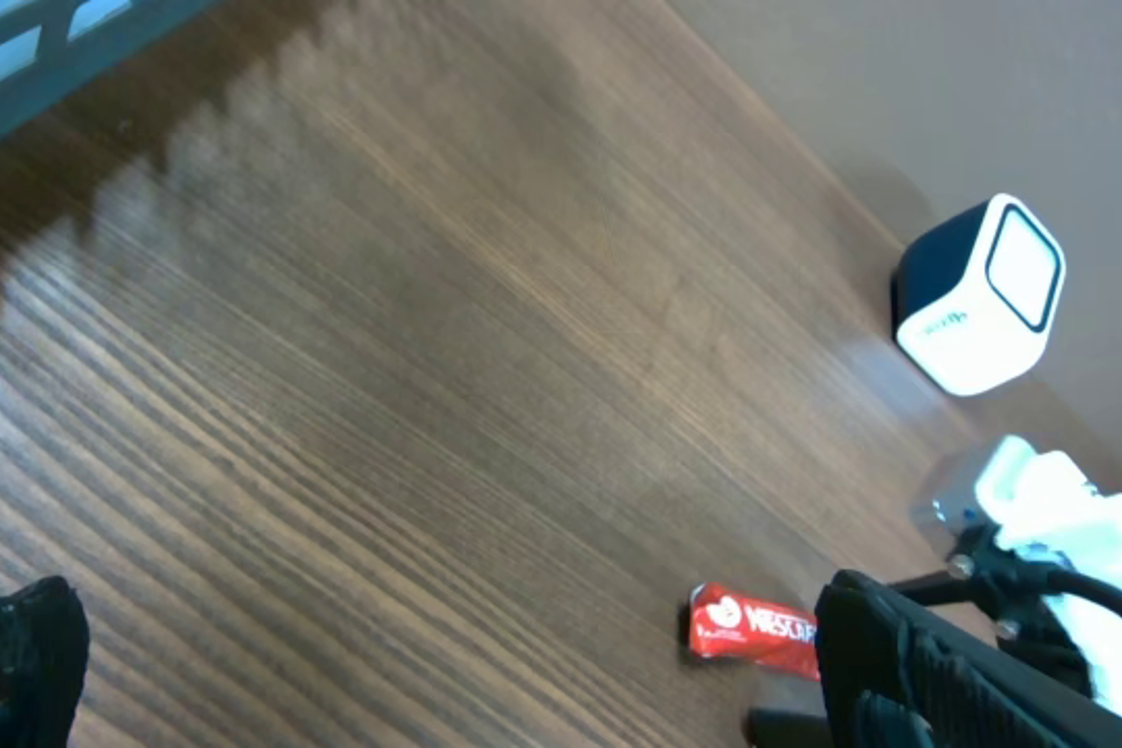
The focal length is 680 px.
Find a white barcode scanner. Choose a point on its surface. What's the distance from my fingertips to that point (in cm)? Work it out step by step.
Where the fingertips would meet: at (460, 614), depth ≈ 9.5 cm
White barcode scanner: at (979, 273), depth ≈ 45.9 cm
Ahead = object depth - fingertip depth = 45.9 - 9.5 = 36.4 cm
Right of the fingertips ≈ 35.3 cm
Down from the fingertips ≈ -10.4 cm
Straight-line distance = √(ahead² + right² + down²) = √(36.4² + 35.3² + (-10.4)²) = 51.8 cm
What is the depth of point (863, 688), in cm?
7.8
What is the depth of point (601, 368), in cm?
30.4
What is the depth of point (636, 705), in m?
0.240
